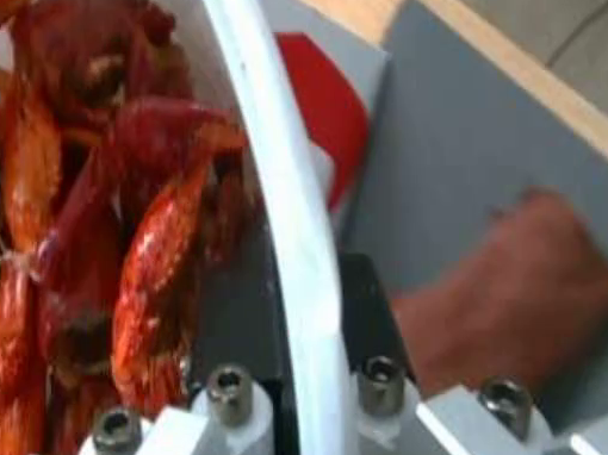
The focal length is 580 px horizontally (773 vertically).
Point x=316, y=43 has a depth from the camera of 441 millimeters.
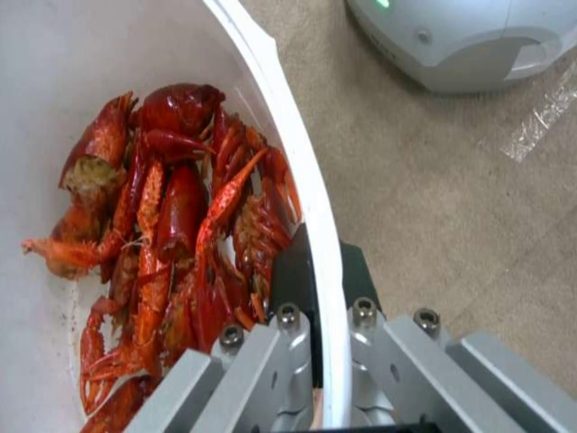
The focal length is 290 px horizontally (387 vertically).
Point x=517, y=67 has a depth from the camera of 522 millimeters.
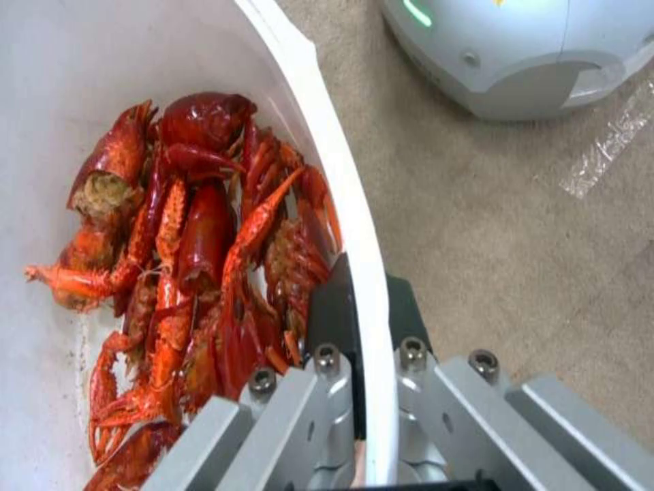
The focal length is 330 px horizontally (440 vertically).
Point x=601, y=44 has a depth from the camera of 443 millimeters.
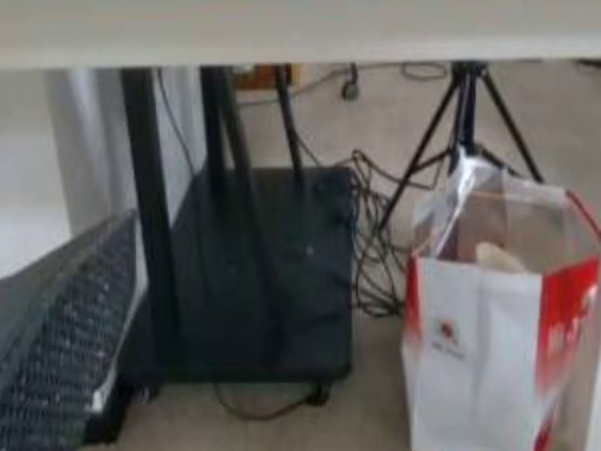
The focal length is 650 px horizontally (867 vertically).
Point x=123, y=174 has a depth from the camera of 1253 millimeters.
